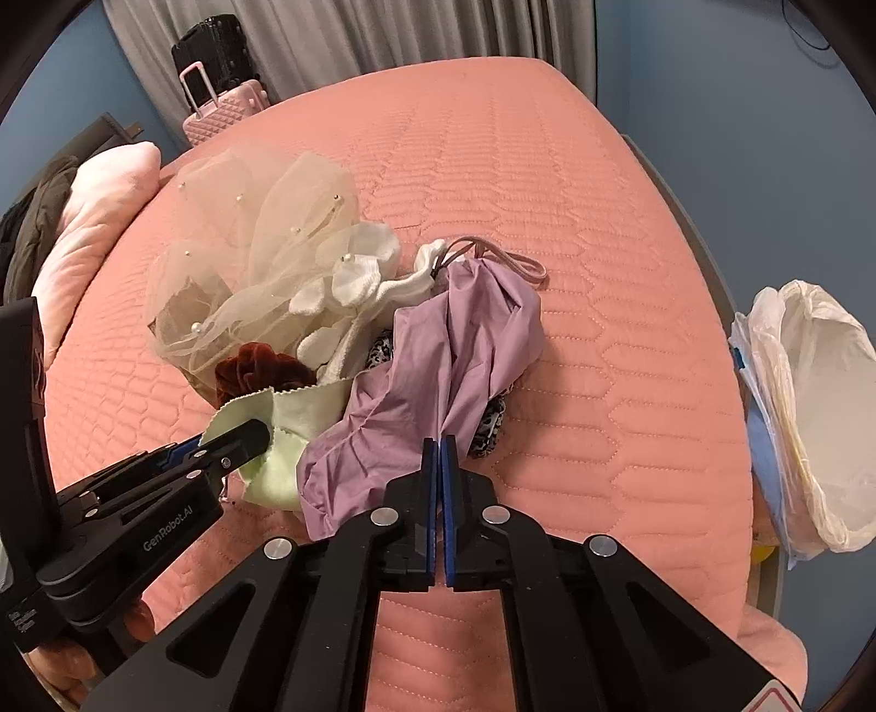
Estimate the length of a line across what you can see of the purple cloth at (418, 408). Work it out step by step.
Actual span ≈ 5.3 cm
Opposite edges: (367, 370), (469, 446)
Span in the image = sqrt((469 - 367)^2 + (446 - 370)^2) = 127 px
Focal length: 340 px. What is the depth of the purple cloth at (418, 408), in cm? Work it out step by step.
Distance from the camera = focal length * actual span / span in the image = 340 * 5.3 / 127 = 14.2 cm
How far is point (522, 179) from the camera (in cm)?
28.9
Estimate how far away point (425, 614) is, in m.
0.134
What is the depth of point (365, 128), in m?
0.444
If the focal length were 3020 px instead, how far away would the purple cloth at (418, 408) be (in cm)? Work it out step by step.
Distance from the camera = focal length * actual span / span in the image = 3020 * 5.3 / 127 = 126.0 cm
